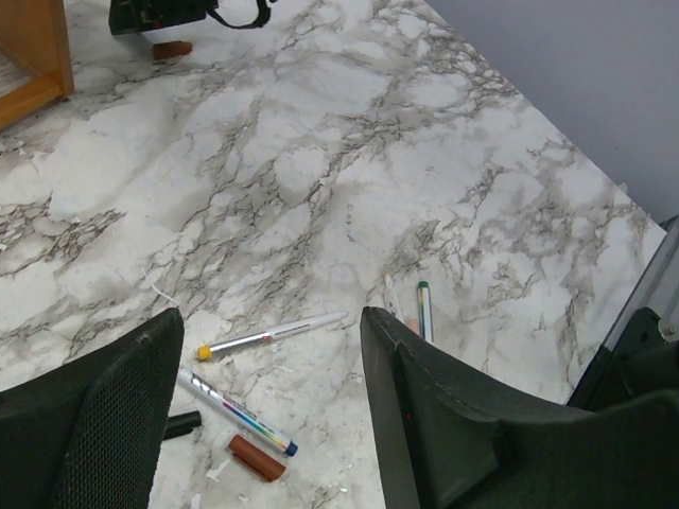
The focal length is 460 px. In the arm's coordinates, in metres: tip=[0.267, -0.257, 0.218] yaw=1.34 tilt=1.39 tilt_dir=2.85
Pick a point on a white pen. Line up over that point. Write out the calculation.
White pen: at (307, 323)
Going straight down, the gripper lands at: (193, 420)
Error right in the picture ≈ 0.084 m
Error up in the picture ≈ 0.079 m
Picture right, in the arm's axes = (cos(yaw), sin(yaw)) = (cos(1.34), sin(1.34)) = (0.229, 0.973)
Picture up, in the arm's axes = (-sin(yaw), cos(yaw)) = (-0.973, 0.229)
Move = error right * picture right + error up * picture up = 0.084 * (0.229, 0.973) + 0.079 * (-0.973, 0.229) = (-0.058, 0.100) m
New position = tip + move = (0.267, -0.257) + (-0.058, 0.100) = (0.209, -0.157) m
Distance to move = sqrt((-0.058)^2 + 0.100^2) = 0.116 m
Already lined up (within 0.02 m)? 0.116 >= 0.02, so no
